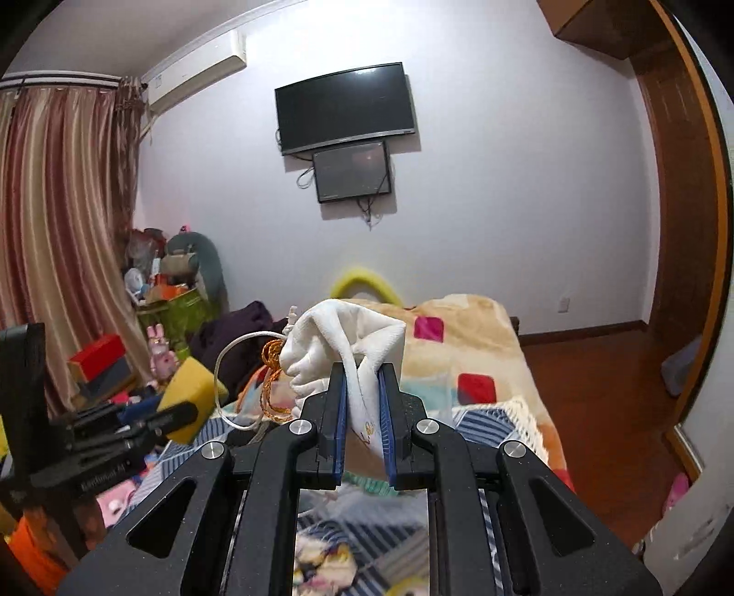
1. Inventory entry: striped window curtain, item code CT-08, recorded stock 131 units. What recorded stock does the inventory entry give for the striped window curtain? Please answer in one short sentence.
The recorded stock of the striped window curtain is 131 units.
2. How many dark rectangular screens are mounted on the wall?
There are two dark rectangular screens mounted on the wall.
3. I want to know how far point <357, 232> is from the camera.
Around 1.500 metres.
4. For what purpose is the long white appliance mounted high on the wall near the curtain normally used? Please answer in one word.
Cooling
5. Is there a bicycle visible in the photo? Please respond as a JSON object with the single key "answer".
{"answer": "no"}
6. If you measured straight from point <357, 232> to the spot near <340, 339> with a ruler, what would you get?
Around 1.433 metres.
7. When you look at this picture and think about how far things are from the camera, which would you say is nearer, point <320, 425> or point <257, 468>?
Point <257, 468>.
